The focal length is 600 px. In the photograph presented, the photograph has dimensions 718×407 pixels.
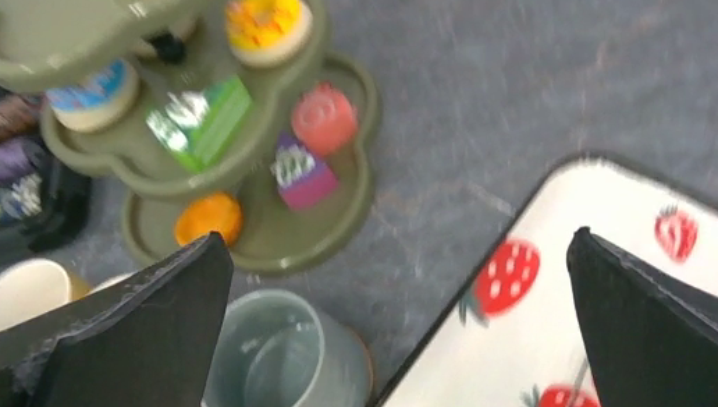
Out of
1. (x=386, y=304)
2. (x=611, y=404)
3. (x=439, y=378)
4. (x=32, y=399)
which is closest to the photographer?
(x=32, y=399)

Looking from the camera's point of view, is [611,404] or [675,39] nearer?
[611,404]

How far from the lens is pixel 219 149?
428 mm

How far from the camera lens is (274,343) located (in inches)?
19.35

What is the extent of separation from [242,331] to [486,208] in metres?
0.218

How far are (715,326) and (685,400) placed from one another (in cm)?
1.2

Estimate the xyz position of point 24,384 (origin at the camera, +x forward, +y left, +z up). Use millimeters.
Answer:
(73, 39, -21)

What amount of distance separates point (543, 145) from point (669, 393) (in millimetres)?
448

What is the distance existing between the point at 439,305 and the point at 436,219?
7.8 cm

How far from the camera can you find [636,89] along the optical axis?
1.697ft

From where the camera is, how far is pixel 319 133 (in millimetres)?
555

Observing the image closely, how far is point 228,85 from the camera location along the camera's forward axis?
436 millimetres

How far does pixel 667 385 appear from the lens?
0.093 metres

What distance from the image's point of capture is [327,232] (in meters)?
0.531

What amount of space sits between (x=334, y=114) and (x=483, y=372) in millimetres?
263

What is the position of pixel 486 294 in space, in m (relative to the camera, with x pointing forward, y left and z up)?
(0.460, -0.099, -0.070)

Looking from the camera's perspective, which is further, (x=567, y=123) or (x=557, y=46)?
(x=557, y=46)

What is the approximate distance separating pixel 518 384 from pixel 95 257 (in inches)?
16.35

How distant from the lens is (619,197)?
465 mm

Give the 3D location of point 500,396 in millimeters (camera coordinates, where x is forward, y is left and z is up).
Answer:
(422, -101, -136)

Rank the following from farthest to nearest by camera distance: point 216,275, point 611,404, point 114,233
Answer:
point 114,233
point 216,275
point 611,404

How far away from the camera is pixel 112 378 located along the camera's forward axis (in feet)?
0.308

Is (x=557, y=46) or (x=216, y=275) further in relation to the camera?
(x=557, y=46)
